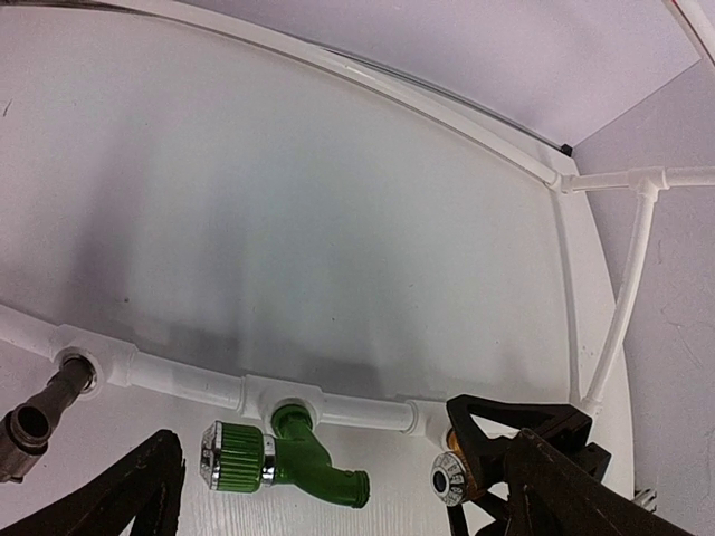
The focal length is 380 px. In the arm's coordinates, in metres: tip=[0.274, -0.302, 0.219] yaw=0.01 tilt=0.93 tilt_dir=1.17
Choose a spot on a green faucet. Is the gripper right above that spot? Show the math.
Green faucet: pixel (241, 458)
Spot straight below the gripper: (255, 429)
Gap right in the image ≈ -0.008 m
Gap up in the image ≈ -0.014 m
Image right, in the arm's axes = (cos(yaw), sin(yaw)) = (cos(0.01), sin(0.01)) = (1.000, 0.010)
Image up, in the arm's axes = (-sin(yaw), cos(yaw)) = (-0.010, 1.000)
Move = gap right × image right + gap up × image up = -0.008 × (1.000, 0.010) + (-0.014) × (-0.010, 1.000) = (-0.008, -0.014) m
Target = tip + move = (0.274, -0.302) + (-0.008, -0.014) = (0.266, -0.316) m
Distance to move = √((-0.008)² + (-0.014)²) = 0.016 m
Lined up (within 0.02 m)? 0.016 < 0.02, so yes
